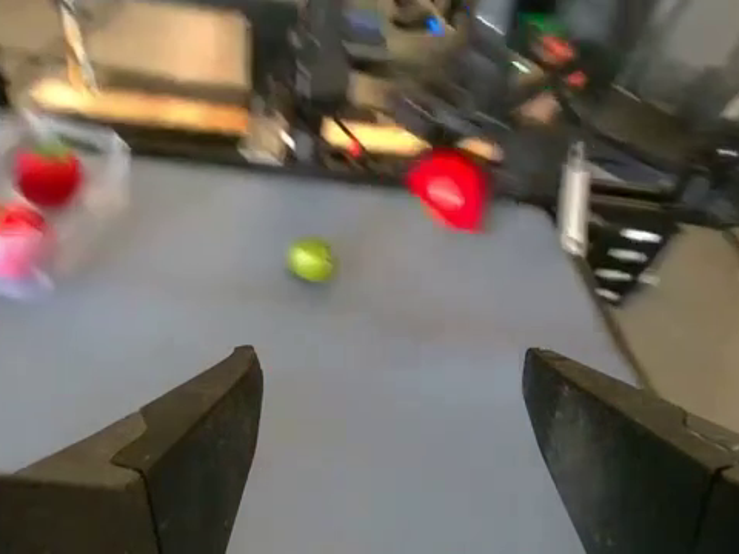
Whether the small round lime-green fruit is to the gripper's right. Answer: No.
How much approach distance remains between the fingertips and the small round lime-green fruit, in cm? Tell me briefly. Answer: Roughly 40.9 centimeters.
